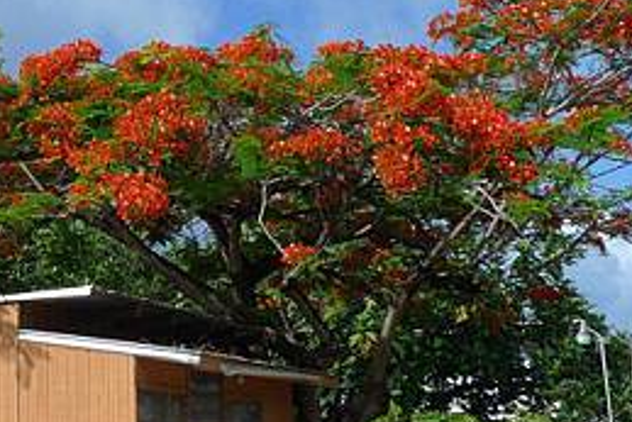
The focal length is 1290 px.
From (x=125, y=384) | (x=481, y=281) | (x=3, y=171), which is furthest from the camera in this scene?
(x=481, y=281)

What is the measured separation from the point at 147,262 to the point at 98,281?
9098 mm

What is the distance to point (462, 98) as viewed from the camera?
1297 centimetres

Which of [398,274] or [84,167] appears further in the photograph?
[398,274]

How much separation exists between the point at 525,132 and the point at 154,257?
476 centimetres

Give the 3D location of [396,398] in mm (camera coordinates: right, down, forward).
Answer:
(1415, 3352, 23341)

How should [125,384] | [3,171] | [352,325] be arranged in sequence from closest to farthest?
1. [125,384]
2. [3,171]
3. [352,325]

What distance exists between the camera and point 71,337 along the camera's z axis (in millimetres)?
11683

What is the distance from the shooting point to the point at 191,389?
42.4 ft

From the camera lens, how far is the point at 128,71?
13582 mm

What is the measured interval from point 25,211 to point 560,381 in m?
15.7

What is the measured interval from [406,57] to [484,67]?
48.5 inches

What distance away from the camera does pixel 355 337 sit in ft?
66.9

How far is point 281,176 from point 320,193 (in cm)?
92

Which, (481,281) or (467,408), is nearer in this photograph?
(481,281)

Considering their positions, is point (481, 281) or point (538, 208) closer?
point (538, 208)

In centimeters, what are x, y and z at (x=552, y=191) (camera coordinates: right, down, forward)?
(232, -19, 1313)

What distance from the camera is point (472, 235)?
15615 millimetres

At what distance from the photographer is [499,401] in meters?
24.8

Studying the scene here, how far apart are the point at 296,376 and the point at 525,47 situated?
4513 mm

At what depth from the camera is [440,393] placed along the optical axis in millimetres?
24233

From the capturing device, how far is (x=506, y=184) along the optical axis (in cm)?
1283

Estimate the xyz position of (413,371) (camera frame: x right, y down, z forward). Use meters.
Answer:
(1.73, 2.89, 23.53)
